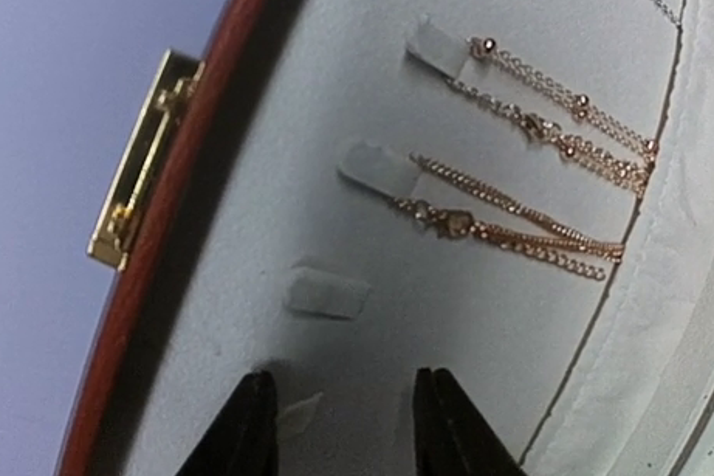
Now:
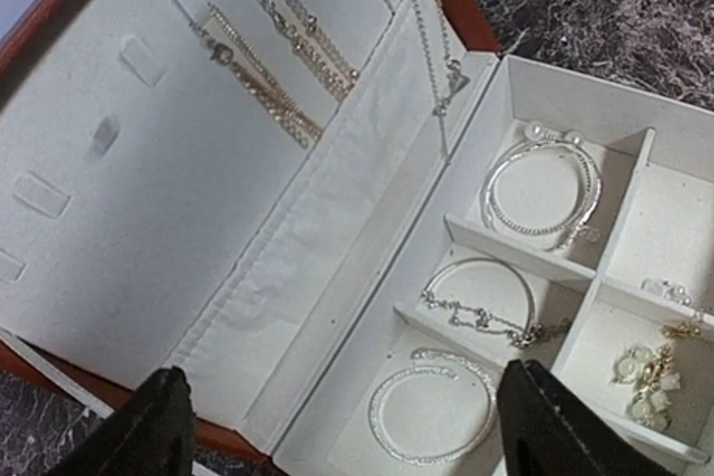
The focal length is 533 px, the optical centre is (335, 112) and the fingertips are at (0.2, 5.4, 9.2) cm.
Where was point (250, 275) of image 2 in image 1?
[545, 460]
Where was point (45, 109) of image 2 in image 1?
[199, 406]
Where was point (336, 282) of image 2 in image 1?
[650, 418]
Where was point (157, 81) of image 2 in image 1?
[361, 306]
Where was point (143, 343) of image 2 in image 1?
out of view
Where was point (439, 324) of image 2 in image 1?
out of view
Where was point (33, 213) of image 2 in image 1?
out of view
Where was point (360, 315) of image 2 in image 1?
[682, 453]
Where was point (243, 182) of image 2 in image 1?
[523, 366]
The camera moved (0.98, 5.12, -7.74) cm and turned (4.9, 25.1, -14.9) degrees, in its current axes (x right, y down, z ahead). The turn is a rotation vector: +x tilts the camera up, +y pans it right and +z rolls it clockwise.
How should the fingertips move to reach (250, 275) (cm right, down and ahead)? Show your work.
In image 1: (545, 460)
Lens distortion: too large to triangulate
Estimated depth ≈ 19.6 cm
Right of the camera ≈ -3.3 cm
Down from the camera ≈ 6.2 cm
Offset = (right, down, depth) - fingertips = (-3.3, 6.2, 19.6) - (0.2, 5.4, 9.2) = (-3.5, 0.8, 10.4) cm
Between the fingers? no
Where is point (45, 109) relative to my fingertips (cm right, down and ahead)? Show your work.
In image 1: (199, 406)
Lens distortion: too large to triangulate
Estimated depth ≈ 14.0 cm
Right of the camera ≈ -8.5 cm
Down from the camera ≈ -0.1 cm
Offset = (right, down, depth) - fingertips = (-8.5, -0.1, 14.0) - (0.2, 5.4, 9.2) = (-8.7, -5.5, 4.8) cm
Between the fingers? no
